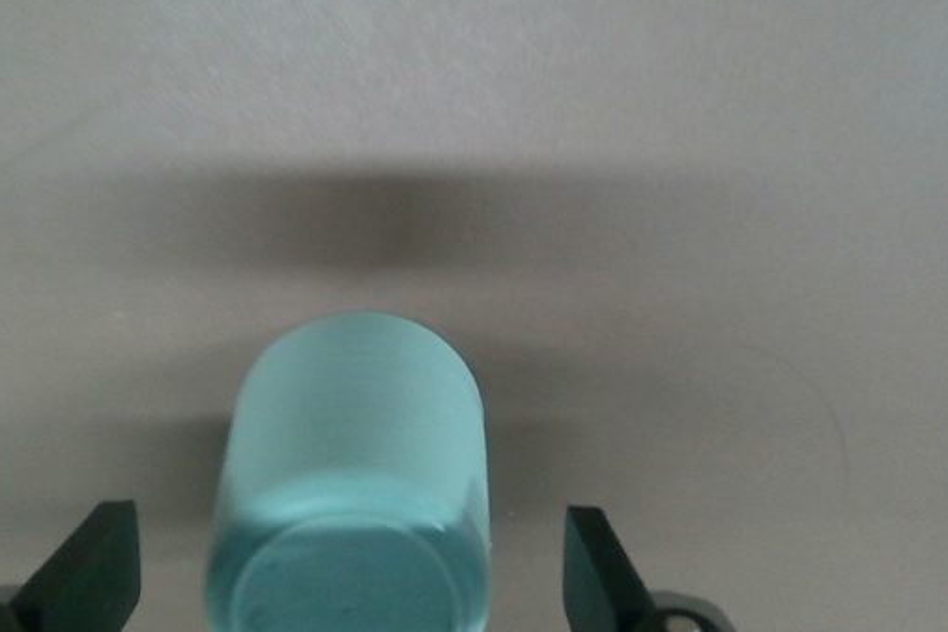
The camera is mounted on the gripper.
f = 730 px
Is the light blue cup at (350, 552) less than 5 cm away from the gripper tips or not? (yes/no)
Yes
